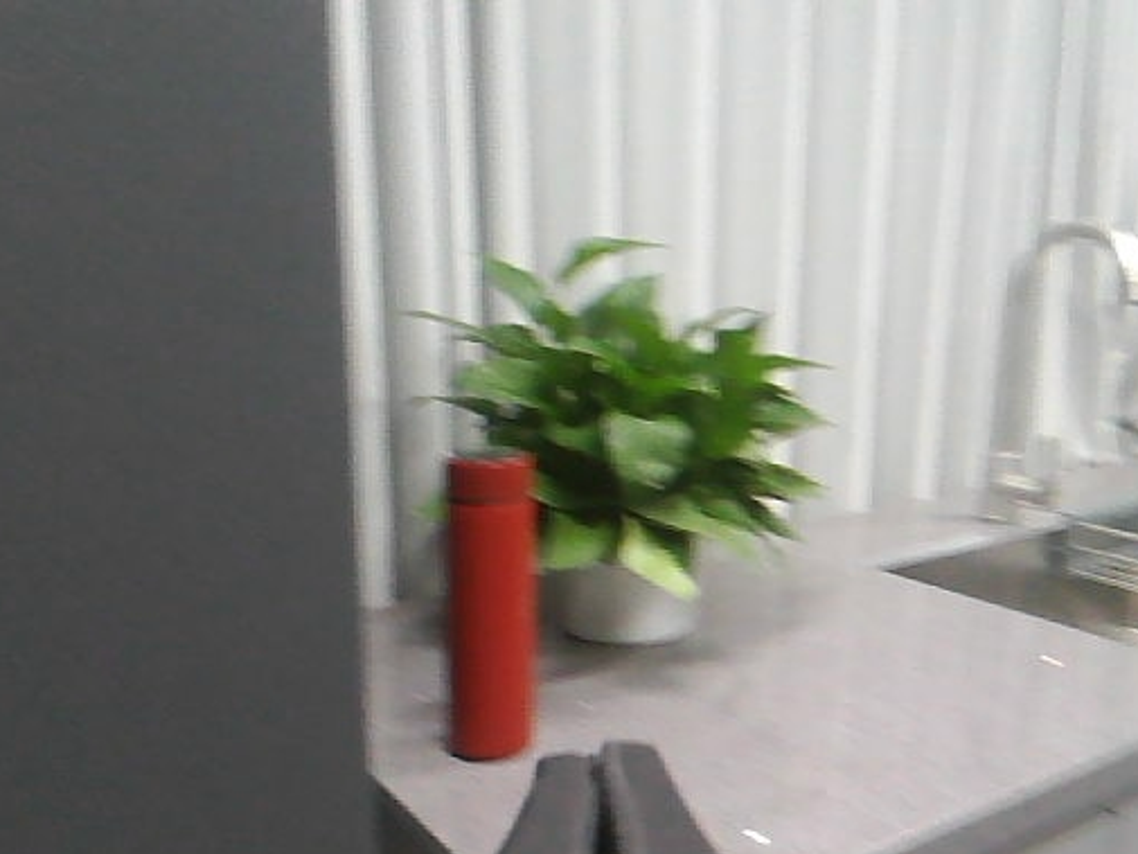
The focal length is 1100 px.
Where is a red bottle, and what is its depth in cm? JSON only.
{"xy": [490, 605], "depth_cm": 78.2}
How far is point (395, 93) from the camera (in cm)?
100.8
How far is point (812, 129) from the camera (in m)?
1.285
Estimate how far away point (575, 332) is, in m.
1.008
